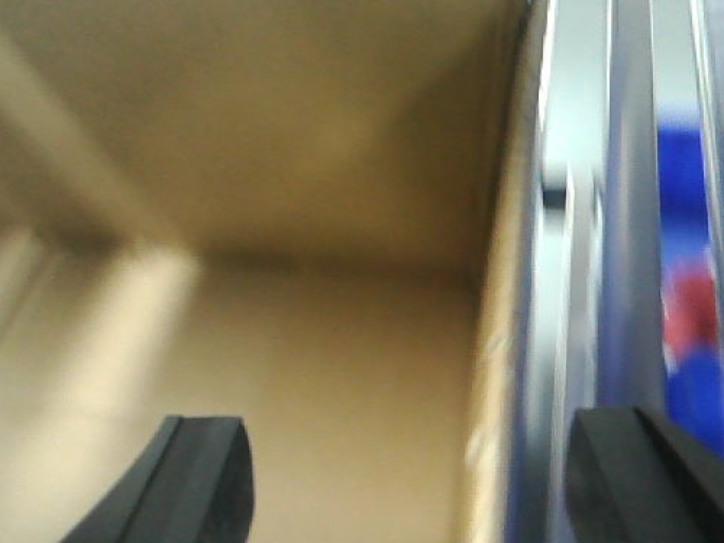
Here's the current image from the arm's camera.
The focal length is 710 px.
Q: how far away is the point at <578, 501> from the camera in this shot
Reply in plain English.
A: Its depth is about 10.8 cm.
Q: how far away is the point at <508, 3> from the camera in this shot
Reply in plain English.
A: Its depth is about 31.0 cm.
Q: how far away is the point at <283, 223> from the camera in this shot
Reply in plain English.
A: Its depth is about 45.6 cm.
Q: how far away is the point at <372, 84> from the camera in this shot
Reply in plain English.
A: Its depth is about 35.8 cm.
